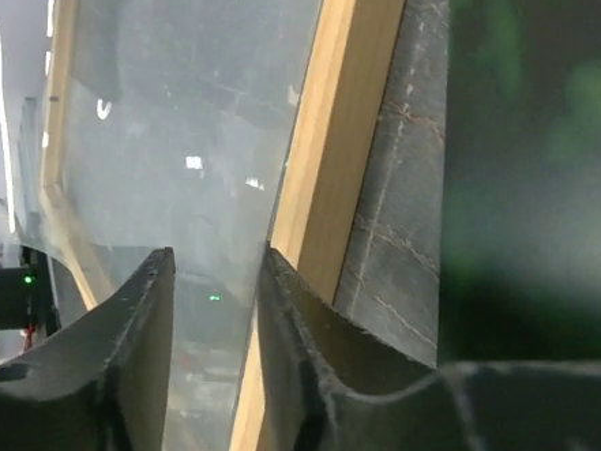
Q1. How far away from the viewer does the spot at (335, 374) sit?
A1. Depth: 0.073 m.

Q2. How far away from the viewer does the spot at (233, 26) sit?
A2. Depth: 0.230 m.

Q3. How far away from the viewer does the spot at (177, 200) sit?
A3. Depth: 0.276 m.

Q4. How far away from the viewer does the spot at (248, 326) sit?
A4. Depth: 0.215 m.

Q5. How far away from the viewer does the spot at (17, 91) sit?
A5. Depth: 0.735 m.

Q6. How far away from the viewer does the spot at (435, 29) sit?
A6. Depth: 0.142 m.

